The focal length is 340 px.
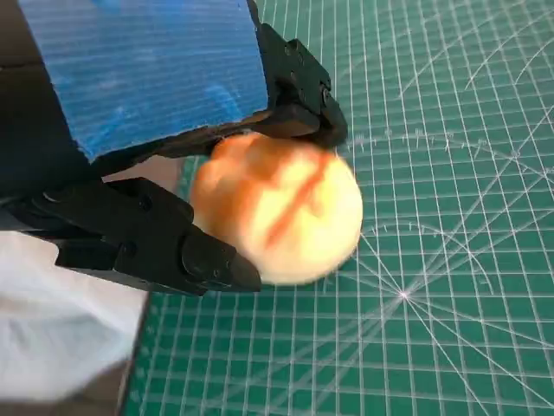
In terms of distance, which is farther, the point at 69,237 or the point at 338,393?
the point at 338,393

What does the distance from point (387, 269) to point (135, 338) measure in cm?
12.7

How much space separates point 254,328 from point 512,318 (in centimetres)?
10.7

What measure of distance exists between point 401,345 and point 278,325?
0.174ft

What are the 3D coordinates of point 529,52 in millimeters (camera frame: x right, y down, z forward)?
(145, -90, 192)

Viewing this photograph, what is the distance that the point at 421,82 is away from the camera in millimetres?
201

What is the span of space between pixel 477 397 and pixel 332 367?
2.11 inches

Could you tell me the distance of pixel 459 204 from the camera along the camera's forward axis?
6.33 inches

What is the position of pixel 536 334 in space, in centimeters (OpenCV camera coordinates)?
(10.0, 4.8, 12.9)

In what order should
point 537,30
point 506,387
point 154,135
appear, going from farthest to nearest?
point 537,30
point 506,387
point 154,135

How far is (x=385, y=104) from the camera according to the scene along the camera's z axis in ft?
0.657

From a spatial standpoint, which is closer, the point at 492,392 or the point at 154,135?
the point at 154,135

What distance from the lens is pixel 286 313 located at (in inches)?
6.15

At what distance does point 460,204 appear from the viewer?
0.160 meters

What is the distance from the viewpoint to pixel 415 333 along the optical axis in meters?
0.139

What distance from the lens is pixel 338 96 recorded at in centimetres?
21.2

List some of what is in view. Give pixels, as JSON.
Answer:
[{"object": "round bread roll", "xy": [277, 209]}]

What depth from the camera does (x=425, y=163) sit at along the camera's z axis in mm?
175
